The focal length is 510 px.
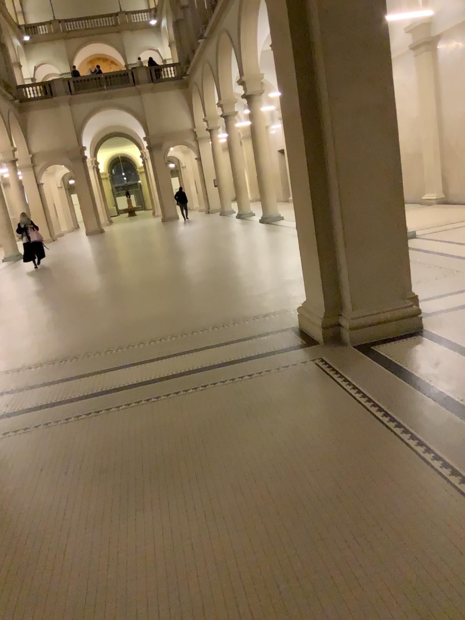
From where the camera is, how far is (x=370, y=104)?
431 cm

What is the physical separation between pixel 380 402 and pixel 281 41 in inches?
122

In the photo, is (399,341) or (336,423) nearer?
(336,423)

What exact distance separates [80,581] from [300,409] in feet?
5.91

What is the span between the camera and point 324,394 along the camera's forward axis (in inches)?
147

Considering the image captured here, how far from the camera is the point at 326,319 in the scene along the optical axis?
4.77 metres

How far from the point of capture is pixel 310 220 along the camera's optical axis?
15.4ft

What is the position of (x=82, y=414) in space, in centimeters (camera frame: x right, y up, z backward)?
(-120, -89, -412)

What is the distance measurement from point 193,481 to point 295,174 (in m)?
2.84

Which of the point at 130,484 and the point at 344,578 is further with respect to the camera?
the point at 130,484

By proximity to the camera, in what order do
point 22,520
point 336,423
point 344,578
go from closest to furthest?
point 344,578 → point 22,520 → point 336,423

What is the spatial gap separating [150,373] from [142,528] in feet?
7.42

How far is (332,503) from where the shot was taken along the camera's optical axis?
2.51 metres

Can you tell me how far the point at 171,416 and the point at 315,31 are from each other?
3.23m

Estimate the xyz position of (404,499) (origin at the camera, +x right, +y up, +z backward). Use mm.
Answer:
(822, -929, -2441)

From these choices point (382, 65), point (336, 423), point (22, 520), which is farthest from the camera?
point (382, 65)

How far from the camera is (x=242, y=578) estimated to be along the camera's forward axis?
7.00 feet

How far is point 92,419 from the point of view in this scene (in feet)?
13.1

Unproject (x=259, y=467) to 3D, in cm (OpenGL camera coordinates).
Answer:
(16, -94, -295)

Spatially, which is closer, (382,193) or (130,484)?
(130,484)

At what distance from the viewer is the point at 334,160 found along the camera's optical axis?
4.39m

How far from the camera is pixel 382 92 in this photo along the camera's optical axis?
4375 mm

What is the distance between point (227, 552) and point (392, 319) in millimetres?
2963
